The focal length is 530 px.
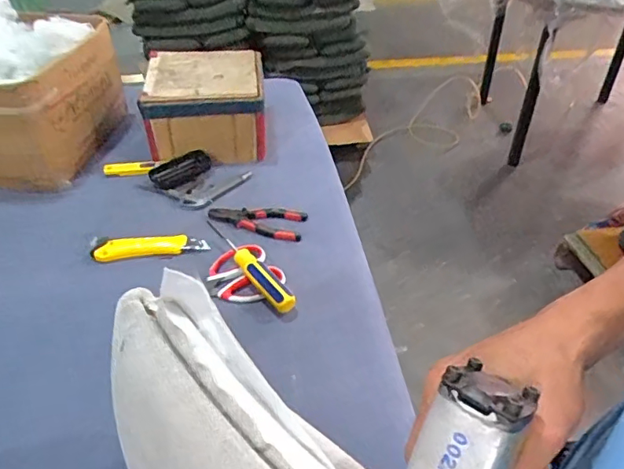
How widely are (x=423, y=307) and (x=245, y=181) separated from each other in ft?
3.137

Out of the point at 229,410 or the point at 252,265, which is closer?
the point at 229,410

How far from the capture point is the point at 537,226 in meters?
1.988

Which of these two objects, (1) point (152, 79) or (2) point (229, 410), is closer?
(2) point (229, 410)

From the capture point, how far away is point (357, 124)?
2374mm

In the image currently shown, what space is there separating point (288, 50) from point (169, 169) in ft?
4.288

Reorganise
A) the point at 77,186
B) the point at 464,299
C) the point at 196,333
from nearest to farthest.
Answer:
the point at 196,333 → the point at 77,186 → the point at 464,299

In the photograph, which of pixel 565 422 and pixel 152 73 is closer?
pixel 565 422

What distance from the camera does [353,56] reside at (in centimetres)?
225.6

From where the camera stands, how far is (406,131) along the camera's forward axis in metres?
2.511

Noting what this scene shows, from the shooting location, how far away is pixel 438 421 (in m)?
0.263

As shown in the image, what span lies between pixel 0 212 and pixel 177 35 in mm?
1516

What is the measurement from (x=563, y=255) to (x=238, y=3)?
145.4 centimetres

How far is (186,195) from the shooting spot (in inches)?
35.28

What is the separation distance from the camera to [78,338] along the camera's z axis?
2.191 ft

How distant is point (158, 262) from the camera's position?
30.80 inches

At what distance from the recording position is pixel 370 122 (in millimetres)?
2425

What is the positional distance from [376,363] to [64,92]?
2.193 feet

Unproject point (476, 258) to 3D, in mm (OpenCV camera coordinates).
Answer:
(583, 85, 1894)

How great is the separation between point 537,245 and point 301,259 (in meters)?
1.383

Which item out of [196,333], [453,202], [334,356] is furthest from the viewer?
[453,202]

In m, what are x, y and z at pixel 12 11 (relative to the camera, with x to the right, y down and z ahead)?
(-0.547, -0.406, 0.950)

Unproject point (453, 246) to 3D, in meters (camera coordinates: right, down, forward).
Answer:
(0.513, 0.045, 1.944)
